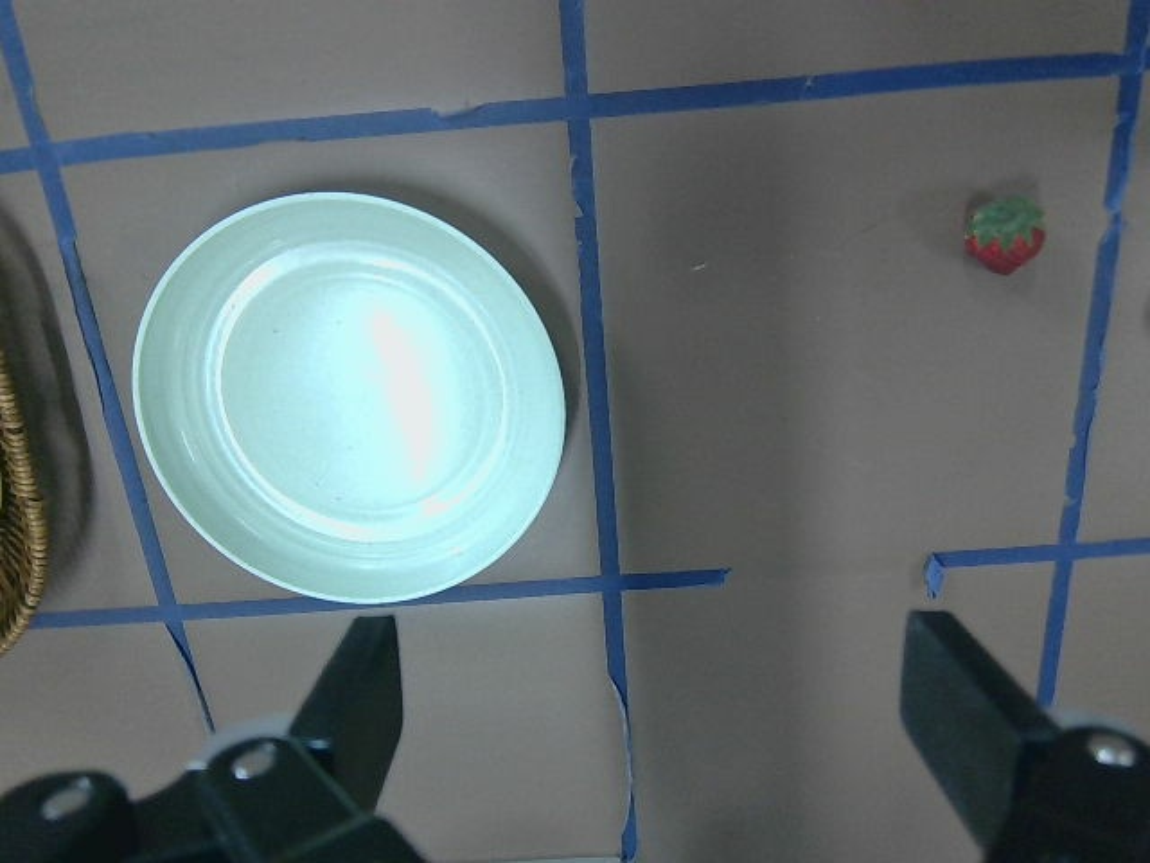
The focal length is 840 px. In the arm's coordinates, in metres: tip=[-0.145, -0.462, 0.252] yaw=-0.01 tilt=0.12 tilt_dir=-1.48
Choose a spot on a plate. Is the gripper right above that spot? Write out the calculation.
Plate: pixel (349, 387)
Going straight down, the gripper lands at: (617, 338)
Error right in the image ≈ -0.128 m
Error up in the image ≈ -0.020 m
Image right, in the arm's axes = (cos(yaw), sin(yaw)) = (cos(-0.01), sin(-0.01)) = (1.000, -0.010)
Image up, in the arm's axes = (-sin(yaw), cos(yaw)) = (0.010, 1.000)
Move = error right × image right + error up × image up = -0.128 × (1.000, -0.010) + (-0.020) × (0.010, 1.000) = (-0.128, -0.019) m
Goal = tip + move = (-0.145, -0.462) + (-0.128, -0.019) = (-0.273, -0.481) m
Length of the move = √((-0.128)² + (-0.019)²) = 0.129 m
Lined up (within 0.02 m)? 0.129 ≥ 0.02, so no
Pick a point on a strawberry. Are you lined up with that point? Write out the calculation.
Strawberry: pixel (1003, 229)
Going straight down, the gripper lands at: (617, 338)
Error right in the image ≈ 0.163 m
Error up in the image ≈ 0.051 m
Image right, in the arm's axes = (cos(yaw), sin(yaw)) = (cos(-0.01), sin(-0.01)) = (1.000, -0.010)
Image up, in the arm's axes = (-sin(yaw), cos(yaw)) = (0.010, 1.000)
Move = error right × image right + error up × image up = 0.163 × (1.000, -0.010) + 0.051 × (0.010, 1.000) = (0.164, 0.049) m
Goal = tip + move = (-0.145, -0.462) + (0.164, 0.049) = (0.019, -0.413) m
Length of the move = √(0.164² + 0.049²) = 0.171 m
Lined up (within 0.02 m)? 0.171 ≥ 0.02, so no
